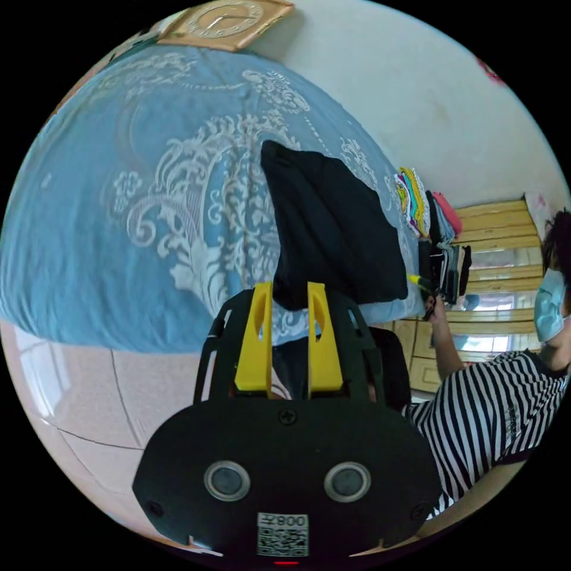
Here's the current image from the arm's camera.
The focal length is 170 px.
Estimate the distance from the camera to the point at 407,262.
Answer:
0.669 m
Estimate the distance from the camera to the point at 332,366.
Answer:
0.068 m
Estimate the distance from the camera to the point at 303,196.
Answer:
0.253 m
